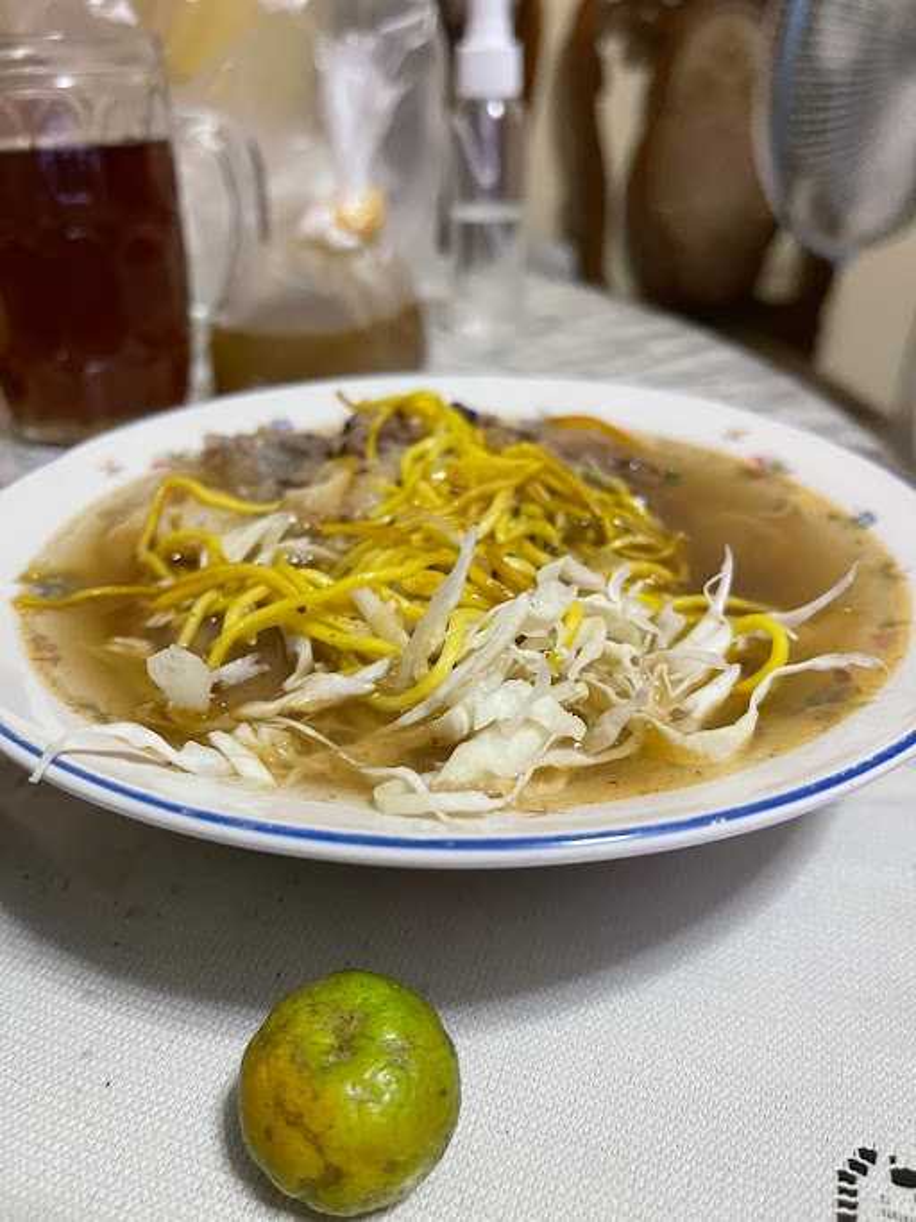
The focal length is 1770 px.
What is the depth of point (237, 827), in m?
0.387
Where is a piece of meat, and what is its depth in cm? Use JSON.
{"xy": [263, 462], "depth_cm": 57.0}
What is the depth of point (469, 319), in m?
0.823
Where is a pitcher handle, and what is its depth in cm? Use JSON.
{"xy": [235, 190], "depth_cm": 71.4}
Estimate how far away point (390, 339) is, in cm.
69.3
